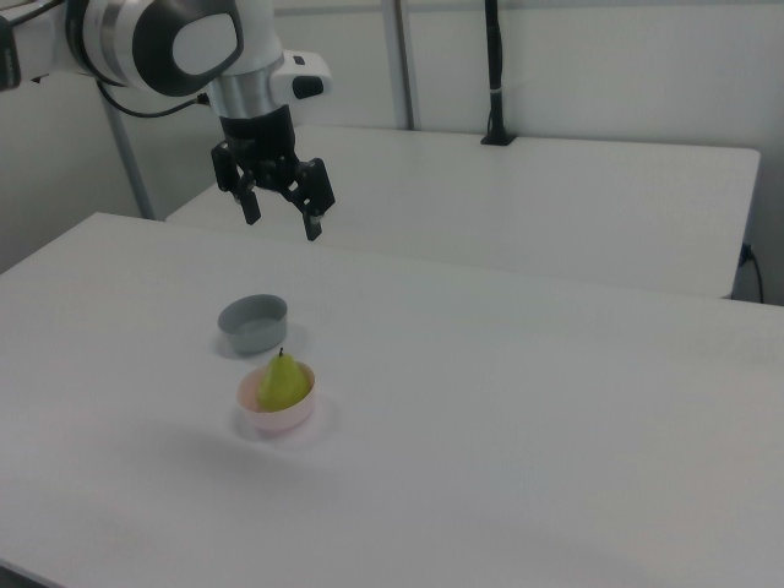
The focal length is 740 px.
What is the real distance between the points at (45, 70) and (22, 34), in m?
0.038
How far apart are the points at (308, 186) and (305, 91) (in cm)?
10.4
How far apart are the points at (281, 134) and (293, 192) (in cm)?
7.1
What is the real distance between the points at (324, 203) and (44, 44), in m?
0.316
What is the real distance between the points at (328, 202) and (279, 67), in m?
0.160
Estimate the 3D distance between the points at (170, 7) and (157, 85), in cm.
6.6
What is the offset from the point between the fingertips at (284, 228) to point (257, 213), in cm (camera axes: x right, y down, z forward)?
-3.6, -2.0, 1.8
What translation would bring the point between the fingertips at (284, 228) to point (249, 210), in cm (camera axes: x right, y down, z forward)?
-4.4, -2.3, 0.2
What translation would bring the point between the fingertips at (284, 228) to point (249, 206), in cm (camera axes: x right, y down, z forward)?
-4.3, -2.7, 0.0
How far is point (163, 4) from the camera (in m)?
0.636
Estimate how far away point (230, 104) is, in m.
0.757
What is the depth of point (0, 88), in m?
0.652
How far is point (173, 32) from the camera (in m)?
0.636
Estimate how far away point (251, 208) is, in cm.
91.4
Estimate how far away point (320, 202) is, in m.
0.832
